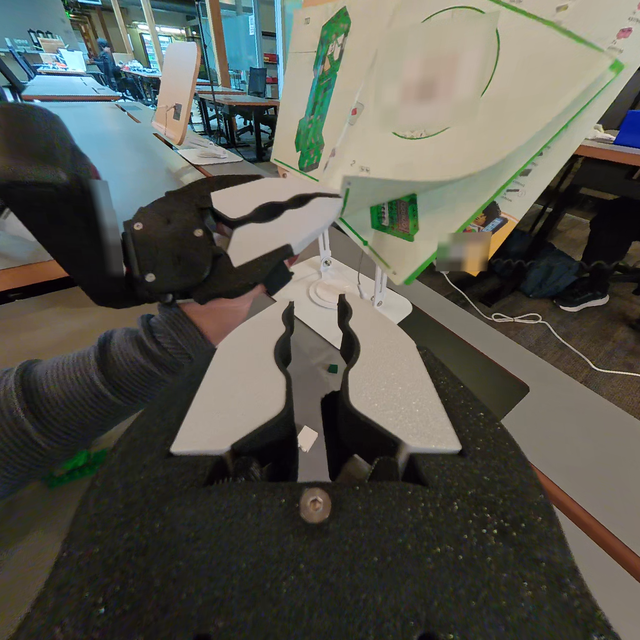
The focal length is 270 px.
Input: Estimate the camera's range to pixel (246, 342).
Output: Depth: 9.6 centimeters.
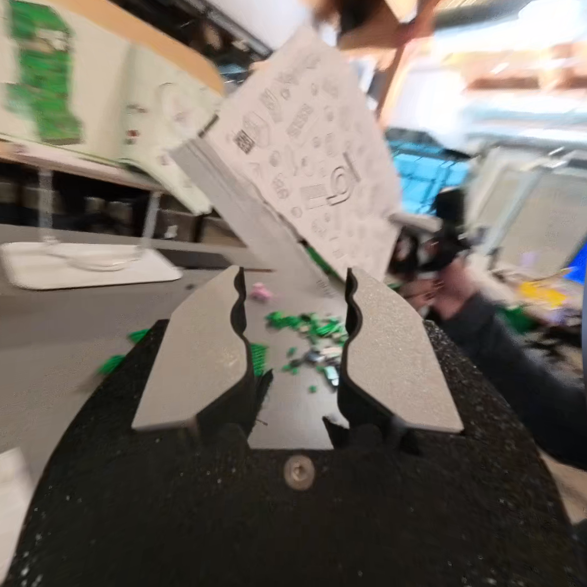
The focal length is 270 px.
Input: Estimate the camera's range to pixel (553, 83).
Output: Depth: 346.1 centimeters.
